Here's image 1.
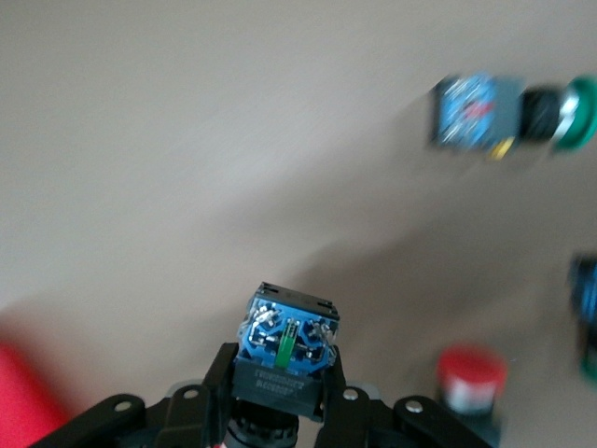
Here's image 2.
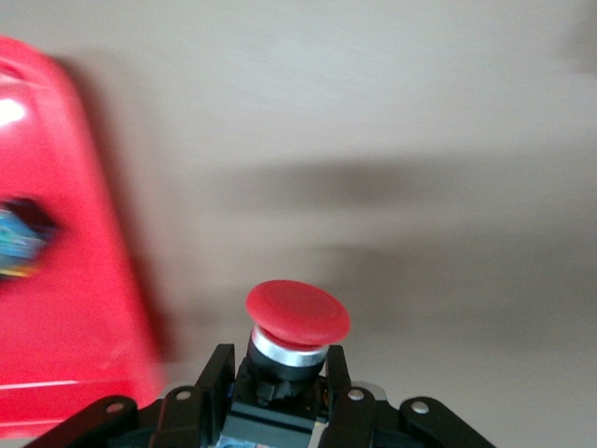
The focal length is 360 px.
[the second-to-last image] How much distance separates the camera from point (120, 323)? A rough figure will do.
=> ~10 in
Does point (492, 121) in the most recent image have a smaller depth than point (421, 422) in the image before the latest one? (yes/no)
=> no
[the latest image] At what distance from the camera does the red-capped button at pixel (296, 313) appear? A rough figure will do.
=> ~5 in
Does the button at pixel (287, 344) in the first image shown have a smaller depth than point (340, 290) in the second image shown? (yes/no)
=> yes
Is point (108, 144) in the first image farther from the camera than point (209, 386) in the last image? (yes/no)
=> yes
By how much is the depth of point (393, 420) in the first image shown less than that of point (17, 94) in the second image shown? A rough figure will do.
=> 5 in
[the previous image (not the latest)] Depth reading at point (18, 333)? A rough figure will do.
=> ~10 in
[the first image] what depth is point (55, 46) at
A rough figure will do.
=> ~9 in
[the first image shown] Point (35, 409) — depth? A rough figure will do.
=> ~9 in
